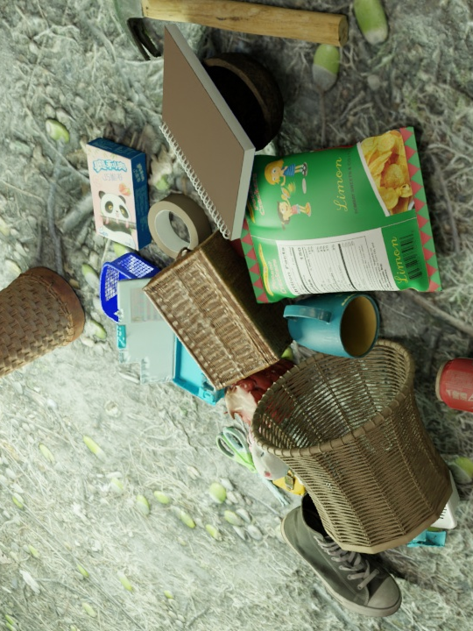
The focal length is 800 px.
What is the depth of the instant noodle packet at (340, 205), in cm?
97.2
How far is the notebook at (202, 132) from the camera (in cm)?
98.0
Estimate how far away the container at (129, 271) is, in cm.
127.7
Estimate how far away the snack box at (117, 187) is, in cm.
120.1
